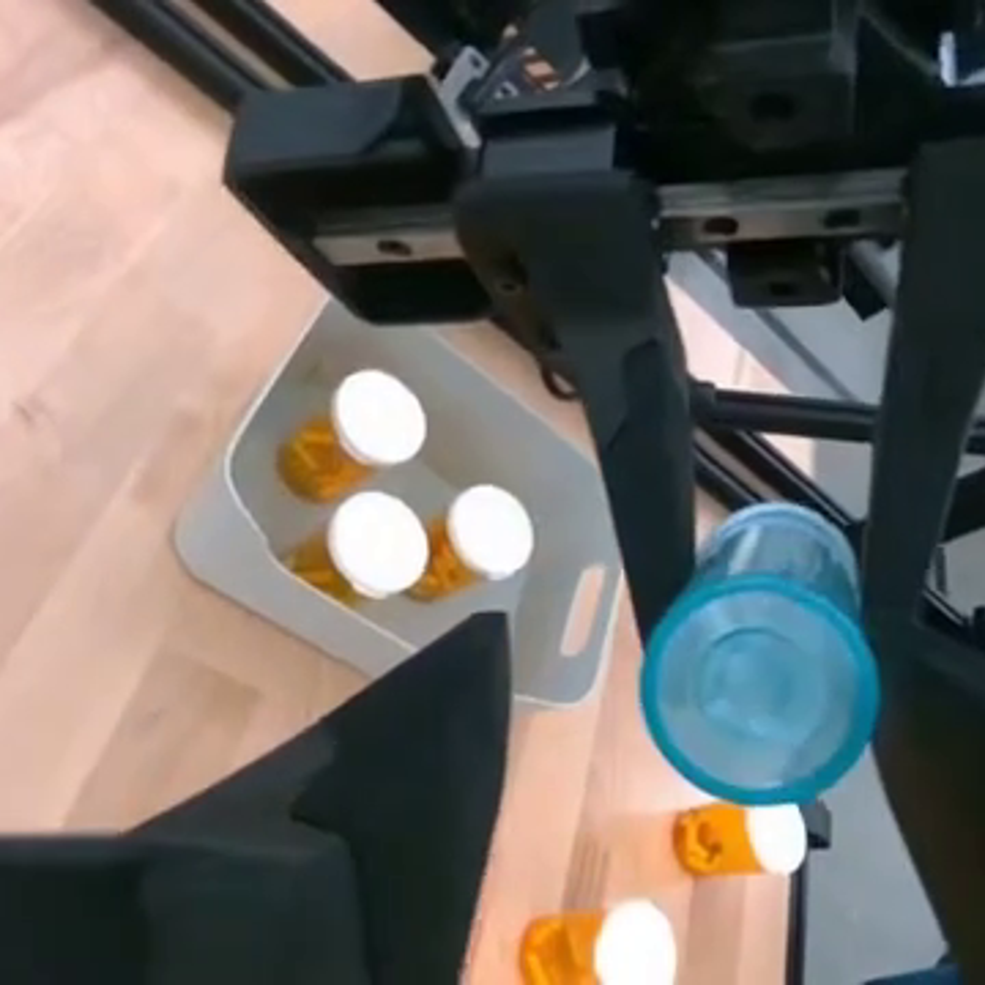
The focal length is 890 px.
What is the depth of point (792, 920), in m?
0.573
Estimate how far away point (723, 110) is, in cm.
12.8
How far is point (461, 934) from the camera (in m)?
0.086
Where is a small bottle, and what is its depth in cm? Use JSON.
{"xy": [368, 436], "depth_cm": 39.1}
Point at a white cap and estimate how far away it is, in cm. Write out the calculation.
Location: (378, 551)
Opposite edges: (348, 498), (407, 587)
Apparent size = √((407 − 348)² + (587 − 498)²) = 107 px
Real size ≈ 4.5 cm
Distance from the camera = focal length × real size ÷ apparent size = 890 × 4.5 ÷ 107 = 37.4 cm
